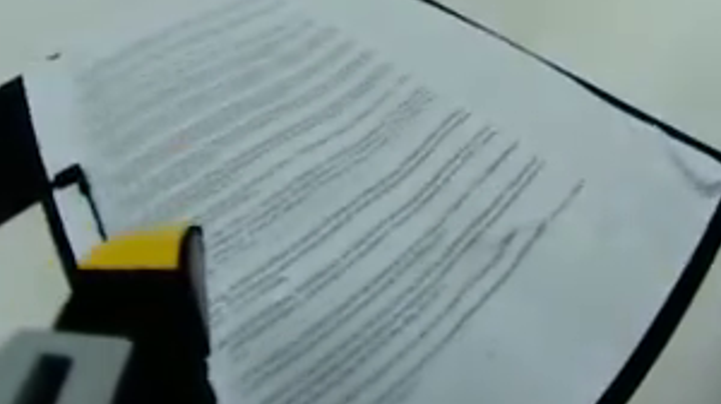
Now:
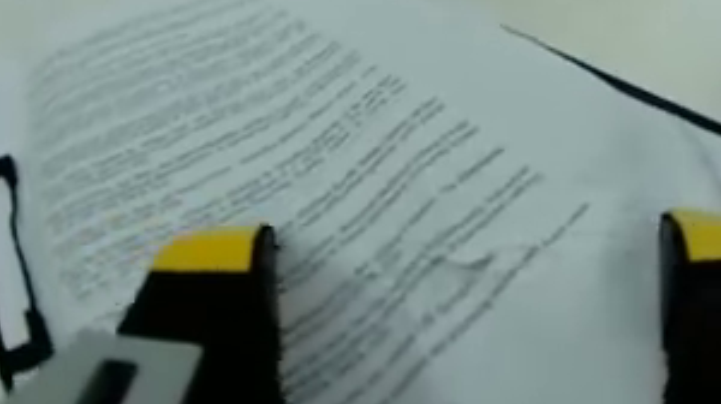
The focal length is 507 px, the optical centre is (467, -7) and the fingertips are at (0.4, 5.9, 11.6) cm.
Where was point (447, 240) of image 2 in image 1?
[481, 221]
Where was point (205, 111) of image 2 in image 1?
[257, 114]
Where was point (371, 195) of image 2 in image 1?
[418, 187]
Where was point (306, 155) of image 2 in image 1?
[354, 151]
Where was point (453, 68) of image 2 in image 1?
[472, 79]
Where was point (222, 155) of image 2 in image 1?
[278, 150]
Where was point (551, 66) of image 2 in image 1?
[554, 81]
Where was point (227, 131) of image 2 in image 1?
[279, 130]
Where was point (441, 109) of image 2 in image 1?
[468, 116]
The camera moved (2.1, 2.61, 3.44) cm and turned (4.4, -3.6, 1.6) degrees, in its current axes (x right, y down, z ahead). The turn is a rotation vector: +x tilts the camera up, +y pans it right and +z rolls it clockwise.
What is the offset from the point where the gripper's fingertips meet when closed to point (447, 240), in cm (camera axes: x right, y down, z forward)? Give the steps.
Same point in image 1: (481, 221)
Lens distortion: large, but it mostly cancels out here
Without the rotation = (481, 221) rotated by (-4.4, 3.6, -1.6) degrees = (521, 270)
Parallax in x = 521 - 447 = 74 px
Pixels from centre = 521 - 467 = 54 px
Depth = (focal length * move right - pixels from centre * move ahead) / parallax = (507 * 2.1 - 54 * 3.44) / 74 = (1064.7 - 185.76) / 74 = 878.94 / 74 = 11.9 cm
Right of the camera: about -0.5 cm
Down from the camera: about 6.4 cm
From the fingertips = (right, down, depth) - fingertips = (-0.5, 6.4, 11.9) - (0.4, 5.9, 11.6) = (-0.9, 0.5, 0.3) cm
If I closed now, would that point be between the fingertips? yes
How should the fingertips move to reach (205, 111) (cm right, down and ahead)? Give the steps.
Same point in image 1: (257, 114)
Lens distortion: too large to triangulate
Estimated depth: about 16.0 cm
Right of the camera: about -9.3 cm
Down from the camera: about 4.2 cm
From the fingertips = (right, down, depth) - fingertips = (-9.3, 4.2, 16.0) - (0.4, 5.9, 11.6) = (-9.7, -1.7, 4.4) cm
If I closed now, would that point be between the fingertips? no
